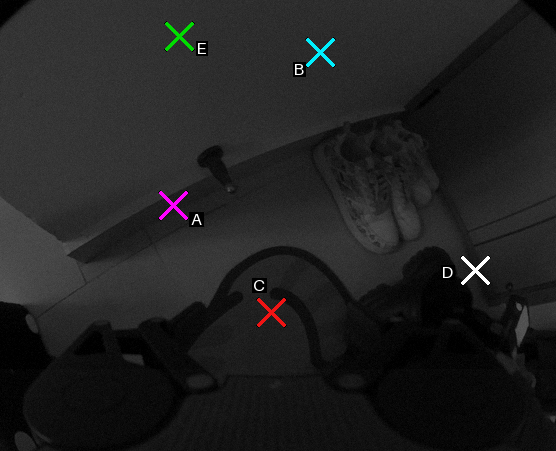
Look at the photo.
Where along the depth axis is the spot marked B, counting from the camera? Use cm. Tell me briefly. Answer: Approximately 25.7 cm.
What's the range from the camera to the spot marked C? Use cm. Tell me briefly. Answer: Around 43.8 cm.
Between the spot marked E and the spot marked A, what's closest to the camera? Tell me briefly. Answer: Closer: the spot marked E
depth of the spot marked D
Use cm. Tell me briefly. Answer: Around 70.0 cm.
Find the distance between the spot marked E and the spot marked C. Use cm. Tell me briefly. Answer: Estimated: 41.3 cm.
